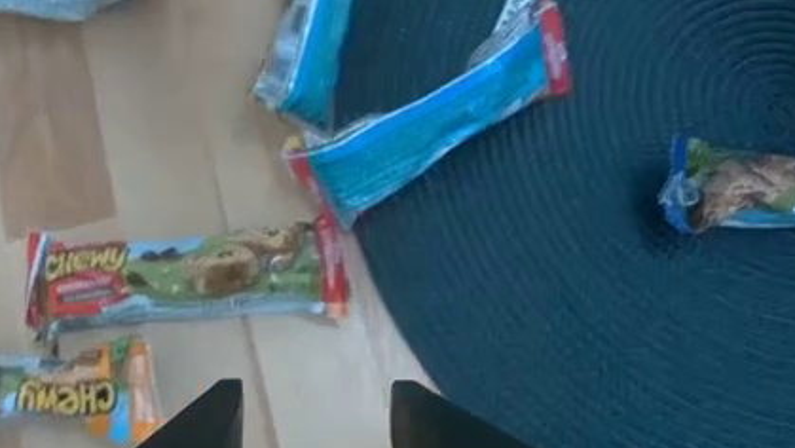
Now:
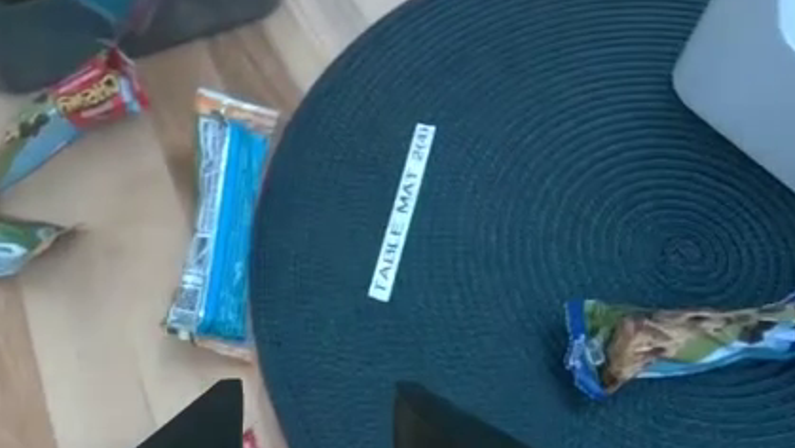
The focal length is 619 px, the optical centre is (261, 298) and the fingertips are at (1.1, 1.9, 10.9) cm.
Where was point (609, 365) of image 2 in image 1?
[702, 206]
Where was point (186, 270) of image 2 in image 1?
[279, 40]
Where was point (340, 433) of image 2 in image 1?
[422, 236]
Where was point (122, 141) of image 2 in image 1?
out of view
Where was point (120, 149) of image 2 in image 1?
out of view
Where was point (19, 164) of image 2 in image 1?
out of view
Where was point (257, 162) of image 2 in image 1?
out of view
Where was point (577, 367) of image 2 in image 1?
[668, 204]
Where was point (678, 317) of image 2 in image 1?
[785, 164]
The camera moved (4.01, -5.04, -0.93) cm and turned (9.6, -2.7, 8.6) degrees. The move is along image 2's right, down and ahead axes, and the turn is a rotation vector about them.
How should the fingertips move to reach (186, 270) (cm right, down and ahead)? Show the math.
Same point in image 1: (279, 40)
Lens distortion: small
With the camera's turn undone = (279, 40) rotated by (-9.6, 2.7, -8.6) degrees = (277, 152)
Disparity in y = 152 - 270 = -118 px
Pixels from centre = 152 - 298 = -146 px
Depth = (focal length · move down - pixels from centre · move ahead) / disparity = (619 · (-5.04) - (-146) · (-0.93)) / (-118) = (-3119.76 - 135.78) / (-118) = -3255.54 / (-118) = 27.6 cm
Right of the camera = (x - centre x) · depth / focal length = (186 - 261) · 27.6 / 619 = -3.3 cm
Down from the camera = (y - centre y) · depth / focal length = (270 - 298) · 27.6 / 619 = -1.2 cm
From the fingertips = (right, down, depth) - fingertips = (-3.3, -1.2, 27.6) - (1.1, 1.9, 10.9) = (-4.4, -3.1, 16.7) cm
Would closing now pinch that exact spot? no
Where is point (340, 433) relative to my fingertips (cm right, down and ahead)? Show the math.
Same point in image 1: (422, 236)
Lens distortion: small
With the camera's turn undone = (422, 236) rotated by (-9.6, 2.7, -8.6) degrees = (449, 314)
Disparity in y = 314 - 433 = -119 px
Pixels from centre = 314 - 298 = 16 px
Depth = (focal length · move down - pixels from centre · move ahead) / disparity = (619 · (-5.04) - 16 · (-0.93)) / (-119) = (-3119.76 - (-14.88)) / (-119) = -3104.88 / (-119) = 26.1 cm
Right of the camera = (x - centre x) · depth / focal length = (340 - 261) · 26.1 / 619 = 3.3 cm
Down from the camera = (y - centre y) · depth / focal length = (433 - 298) · 26.1 / 619 = 5.7 cm
From the fingertips = (right, down, depth) - fingertips = (3.3, 5.7, 26.1) - (1.1, 1.9, 10.9) = (2.2, 3.8, 15.2) cm
Would closing now pinch that exact spot? no
